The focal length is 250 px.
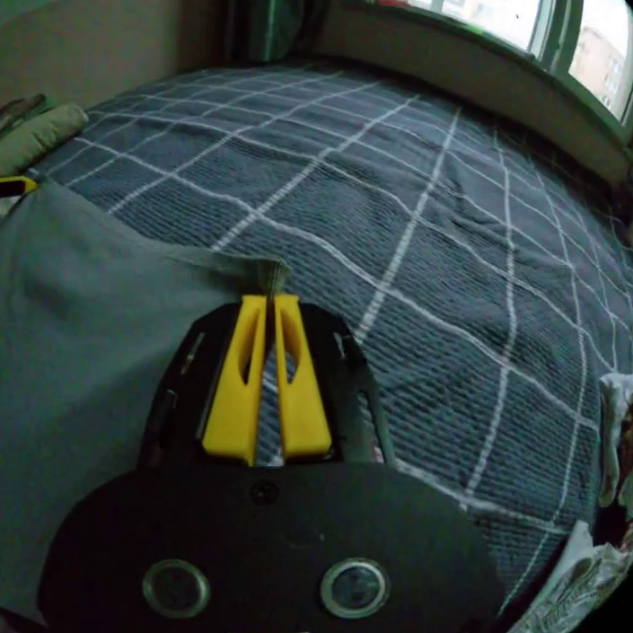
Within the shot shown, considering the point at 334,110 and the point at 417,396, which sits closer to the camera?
the point at 417,396

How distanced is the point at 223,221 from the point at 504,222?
616 millimetres

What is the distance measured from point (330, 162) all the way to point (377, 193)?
0.401 feet

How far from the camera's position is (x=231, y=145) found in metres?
0.45

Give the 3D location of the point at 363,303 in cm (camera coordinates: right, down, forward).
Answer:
(6.1, -1.6, 32.8)

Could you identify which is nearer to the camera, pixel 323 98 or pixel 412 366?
pixel 412 366

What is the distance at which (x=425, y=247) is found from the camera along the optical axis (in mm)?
401

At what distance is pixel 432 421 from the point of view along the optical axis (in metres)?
0.27

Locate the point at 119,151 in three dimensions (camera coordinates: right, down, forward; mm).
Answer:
(-467, -399, 402)

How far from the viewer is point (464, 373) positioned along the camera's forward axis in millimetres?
301

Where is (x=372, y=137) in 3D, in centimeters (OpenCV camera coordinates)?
(16.4, -47.1, 56.5)

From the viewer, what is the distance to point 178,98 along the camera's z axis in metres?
0.59

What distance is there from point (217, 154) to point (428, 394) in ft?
1.84

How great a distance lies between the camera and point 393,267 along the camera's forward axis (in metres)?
0.37

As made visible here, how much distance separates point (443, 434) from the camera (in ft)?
0.87

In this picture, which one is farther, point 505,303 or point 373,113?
point 373,113

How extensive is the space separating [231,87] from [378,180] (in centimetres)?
75.5

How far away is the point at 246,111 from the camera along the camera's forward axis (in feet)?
1.80

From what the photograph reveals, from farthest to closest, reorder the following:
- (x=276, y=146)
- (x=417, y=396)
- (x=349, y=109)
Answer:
(x=349, y=109) > (x=276, y=146) > (x=417, y=396)

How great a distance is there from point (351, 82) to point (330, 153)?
32.97 inches

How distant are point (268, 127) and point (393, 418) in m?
0.66

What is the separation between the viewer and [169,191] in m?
0.36

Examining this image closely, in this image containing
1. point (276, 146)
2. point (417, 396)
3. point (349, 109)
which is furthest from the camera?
point (349, 109)
